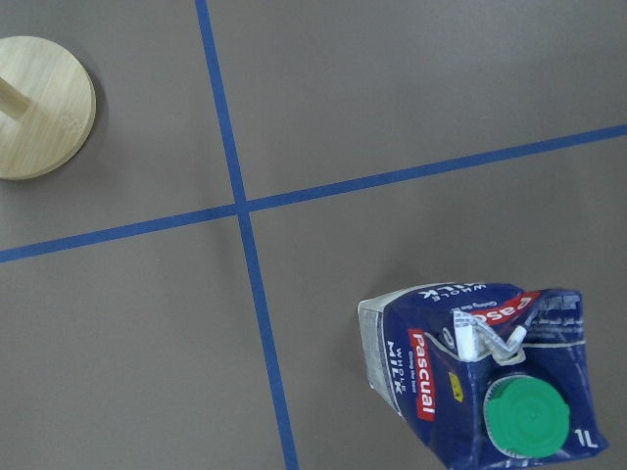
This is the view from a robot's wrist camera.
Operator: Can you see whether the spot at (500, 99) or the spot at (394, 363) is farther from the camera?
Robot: The spot at (500, 99) is deeper.
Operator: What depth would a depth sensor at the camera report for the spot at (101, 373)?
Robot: Looks like 0.368 metres.
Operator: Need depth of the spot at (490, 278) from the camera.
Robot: About 0.389 metres.
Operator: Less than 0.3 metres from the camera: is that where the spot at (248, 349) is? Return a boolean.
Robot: false
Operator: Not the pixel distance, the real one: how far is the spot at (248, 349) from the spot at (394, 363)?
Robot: About 0.155 metres apart.
